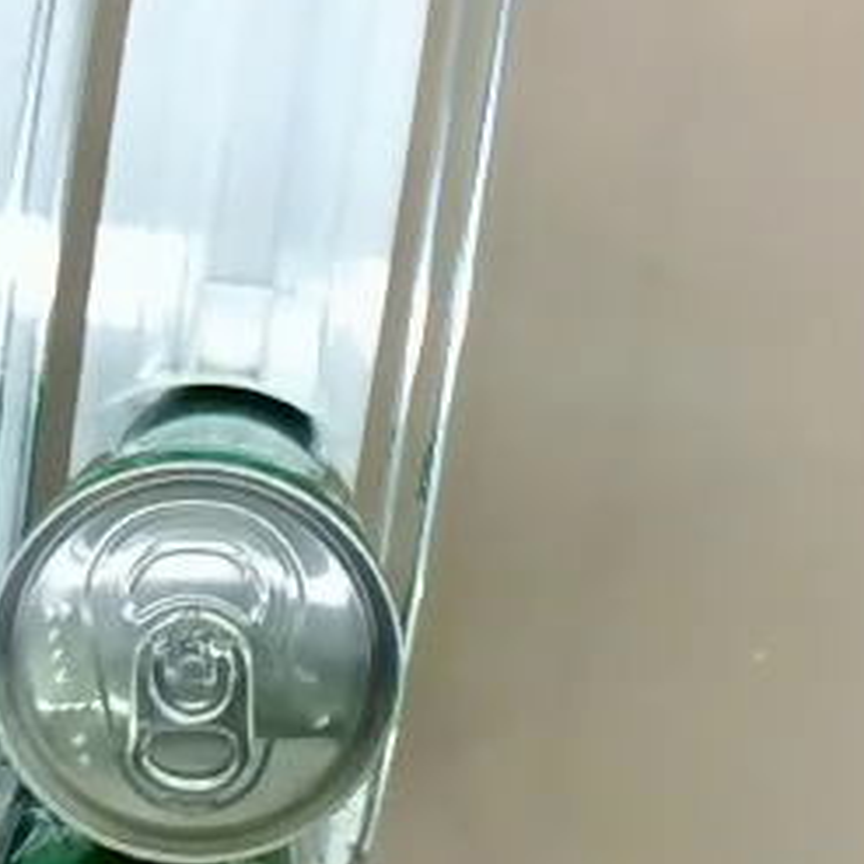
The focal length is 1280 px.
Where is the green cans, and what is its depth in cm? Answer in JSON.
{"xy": [194, 645], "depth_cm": 15.3}
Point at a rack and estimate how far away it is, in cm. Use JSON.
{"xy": [281, 47], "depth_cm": 26.0}
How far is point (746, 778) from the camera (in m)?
0.31
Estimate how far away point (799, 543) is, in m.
0.29
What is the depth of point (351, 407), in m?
0.28
